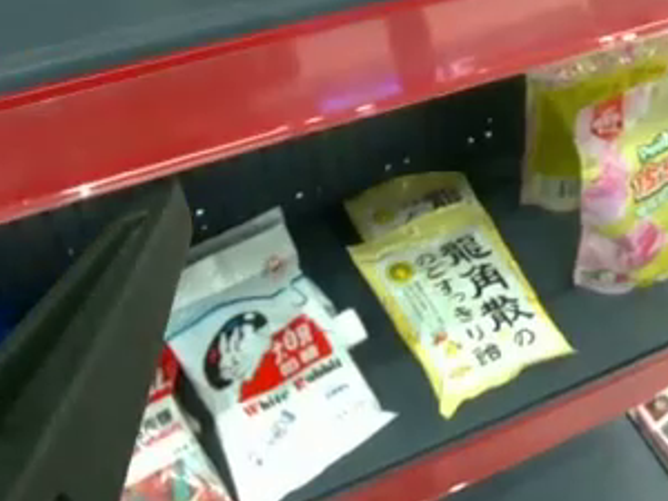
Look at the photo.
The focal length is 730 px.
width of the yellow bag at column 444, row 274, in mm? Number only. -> 127
